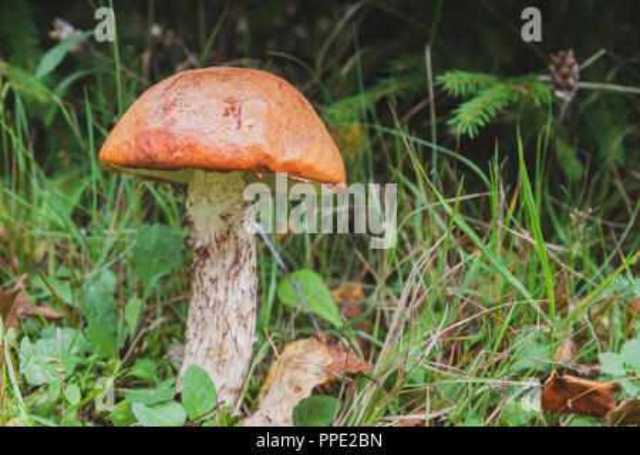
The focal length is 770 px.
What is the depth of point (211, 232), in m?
0.38
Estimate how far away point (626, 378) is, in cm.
35.2
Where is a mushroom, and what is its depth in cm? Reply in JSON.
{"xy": [216, 178], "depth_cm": 37.2}
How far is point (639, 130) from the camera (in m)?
0.50
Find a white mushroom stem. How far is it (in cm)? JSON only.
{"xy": [221, 282], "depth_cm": 37.9}
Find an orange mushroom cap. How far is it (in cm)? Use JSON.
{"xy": [225, 127], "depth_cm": 32.8}
